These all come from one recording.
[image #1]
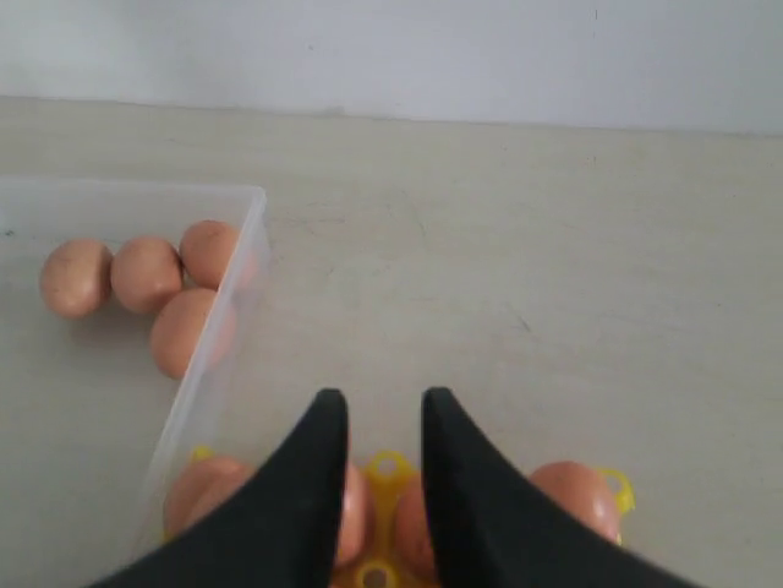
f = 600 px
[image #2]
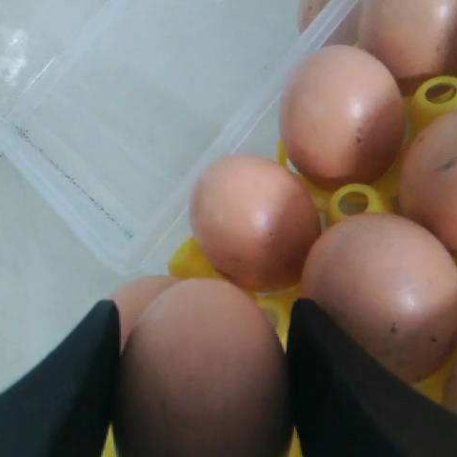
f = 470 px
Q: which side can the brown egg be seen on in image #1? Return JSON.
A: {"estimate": "left"}
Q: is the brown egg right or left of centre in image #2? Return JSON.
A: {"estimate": "right"}
